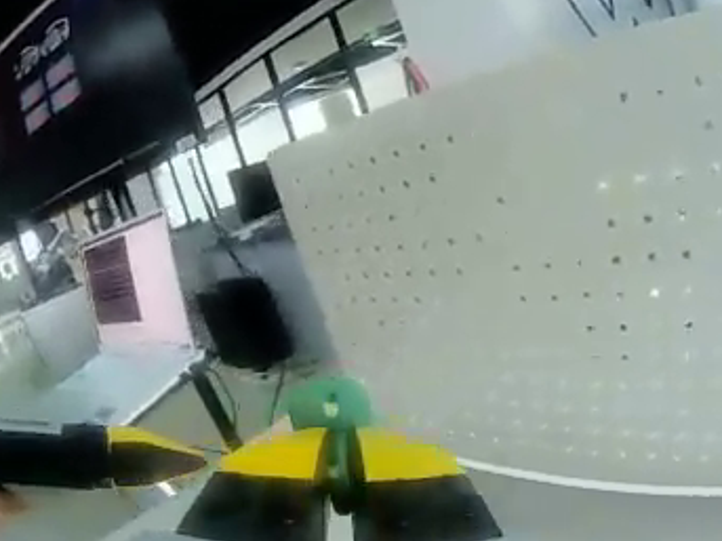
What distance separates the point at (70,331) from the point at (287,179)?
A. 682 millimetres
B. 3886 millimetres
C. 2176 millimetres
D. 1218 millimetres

B

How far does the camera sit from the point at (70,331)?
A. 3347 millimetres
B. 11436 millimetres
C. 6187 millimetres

A

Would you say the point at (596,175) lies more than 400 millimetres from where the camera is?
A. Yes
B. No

B

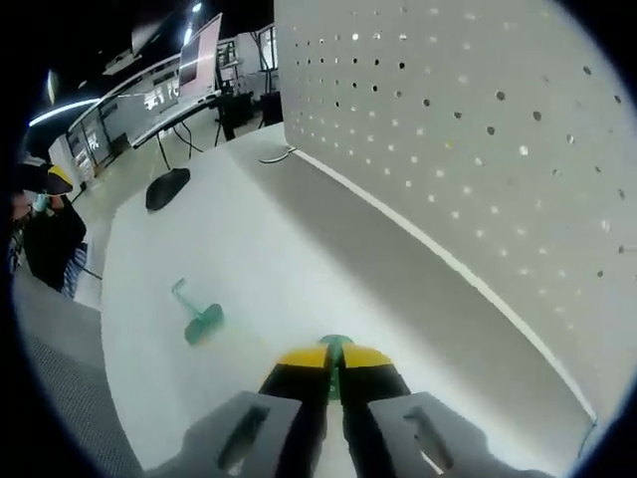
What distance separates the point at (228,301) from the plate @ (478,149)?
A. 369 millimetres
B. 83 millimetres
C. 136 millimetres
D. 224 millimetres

D

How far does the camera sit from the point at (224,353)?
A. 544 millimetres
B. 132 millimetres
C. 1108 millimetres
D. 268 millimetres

B

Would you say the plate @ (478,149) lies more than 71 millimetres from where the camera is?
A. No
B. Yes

B

